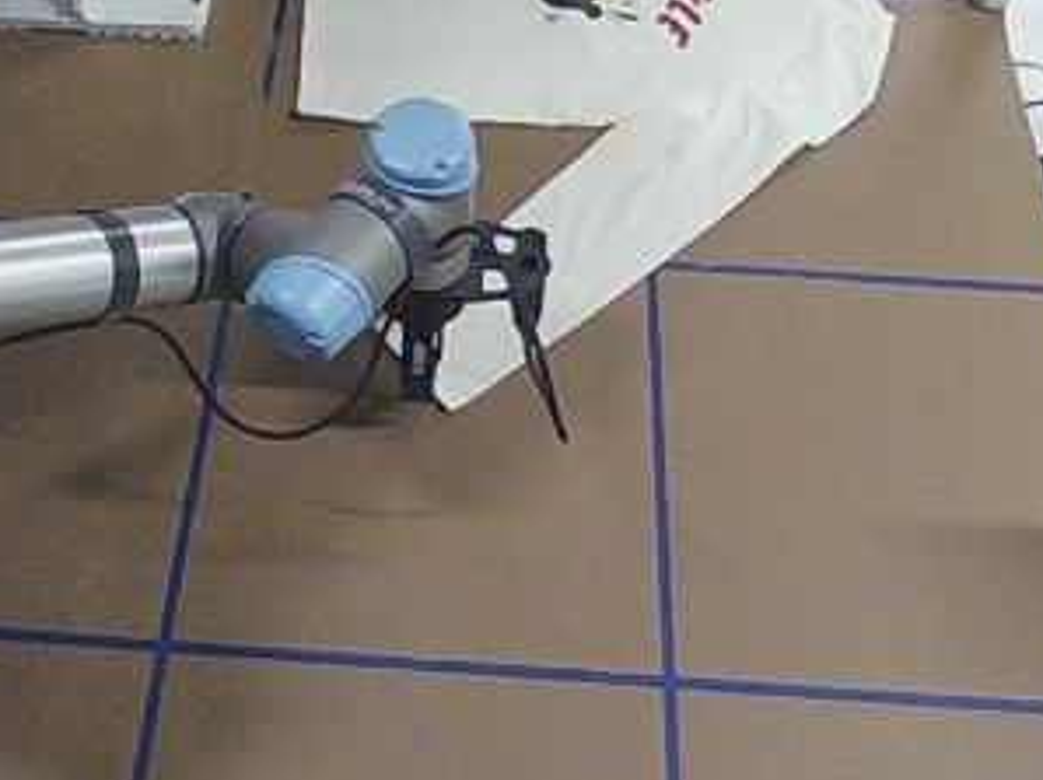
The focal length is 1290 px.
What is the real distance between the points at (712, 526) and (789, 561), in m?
0.07
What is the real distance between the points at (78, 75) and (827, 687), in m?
0.94
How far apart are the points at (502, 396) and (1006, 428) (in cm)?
44.3
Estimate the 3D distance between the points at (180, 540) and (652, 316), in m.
0.47
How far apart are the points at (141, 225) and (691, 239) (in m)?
0.58
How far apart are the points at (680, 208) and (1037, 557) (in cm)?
44.3
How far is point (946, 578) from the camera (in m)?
1.05
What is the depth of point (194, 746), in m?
0.98
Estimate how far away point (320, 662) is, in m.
1.01
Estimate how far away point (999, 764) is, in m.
0.97
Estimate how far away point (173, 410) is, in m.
1.15
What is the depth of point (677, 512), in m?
1.09
